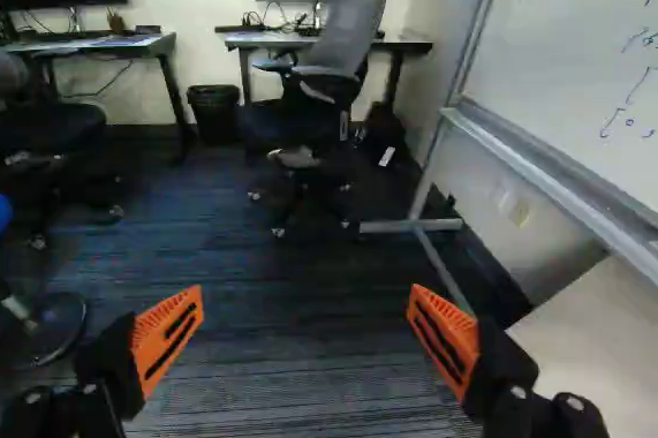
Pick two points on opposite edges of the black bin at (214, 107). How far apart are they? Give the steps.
Actual size ≈ 43.0 cm
Edge pixels: (213, 86), (216, 144)
Size in pixels = √((216 - 213)² + (144 - 86)²) = 58 px
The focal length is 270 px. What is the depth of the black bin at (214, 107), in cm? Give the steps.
Distance from the camera = focal length · actual size / size in pixels = 270 · 43.0 / 58 = 200.2 cm
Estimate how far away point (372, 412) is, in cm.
84.8
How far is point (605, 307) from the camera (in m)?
0.663
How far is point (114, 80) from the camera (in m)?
2.123
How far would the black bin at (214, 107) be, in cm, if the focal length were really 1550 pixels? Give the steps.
Distance from the camera = focal length · actual size / size in pixels = 1550 · 43.0 / 58 = 1149.1 cm
